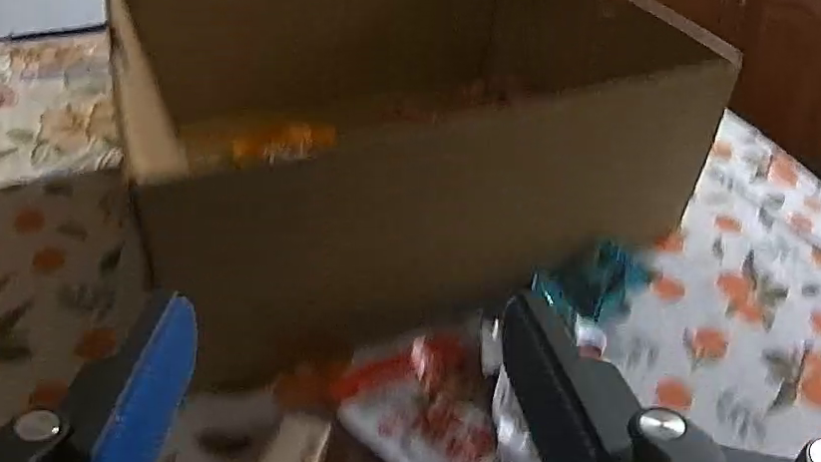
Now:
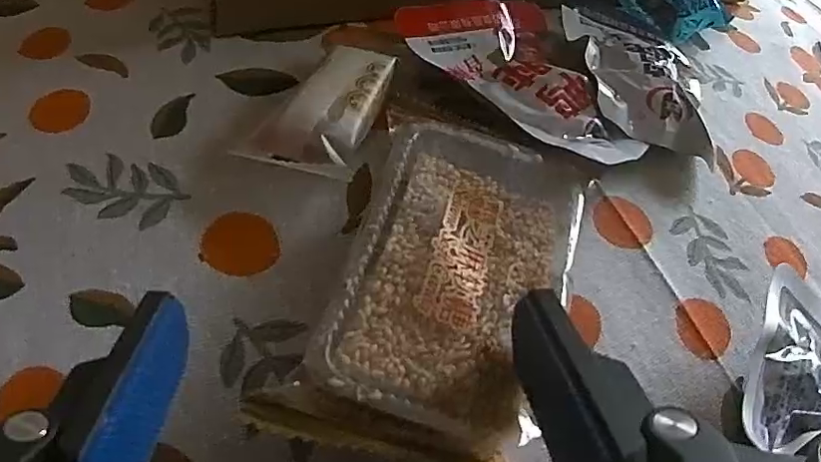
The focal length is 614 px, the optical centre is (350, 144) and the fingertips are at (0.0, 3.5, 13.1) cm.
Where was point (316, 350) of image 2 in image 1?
out of view
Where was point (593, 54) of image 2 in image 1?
[500, 393]
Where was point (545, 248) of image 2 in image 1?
out of view
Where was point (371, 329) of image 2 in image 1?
out of view
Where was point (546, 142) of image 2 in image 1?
out of view
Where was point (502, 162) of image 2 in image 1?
out of view
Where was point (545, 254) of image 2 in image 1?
out of view
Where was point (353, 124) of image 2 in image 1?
out of view
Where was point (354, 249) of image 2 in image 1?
out of view
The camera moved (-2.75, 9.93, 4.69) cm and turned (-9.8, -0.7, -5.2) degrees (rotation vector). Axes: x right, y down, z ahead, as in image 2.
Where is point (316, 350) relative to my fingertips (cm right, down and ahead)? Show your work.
Same point in image 1: out of view, so can't triangulate
Depth: about 11.7 cm
Right of the camera: about -0.7 cm
Down from the camera: about 4.1 cm
Offset = (right, down, depth) - fingertips = (-0.7, 4.1, 11.7) - (0.0, 3.5, 13.1) = (-0.7, 0.6, -1.4) cm
Is that point where the fingertips would close? yes
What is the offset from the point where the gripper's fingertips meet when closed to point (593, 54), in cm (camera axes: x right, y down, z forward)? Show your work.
Same point in image 1: (500, 393)
Lens distortion: too large to triangulate
Depth: about 20.5 cm
Right of the camera: about 8.7 cm
Down from the camera: about -3.2 cm
Offset = (right, down, depth) - fingertips = (8.7, -3.2, 20.5) - (0.0, 3.5, 13.1) = (8.7, -6.7, 7.4) cm
Is that point where the fingertips would close? no
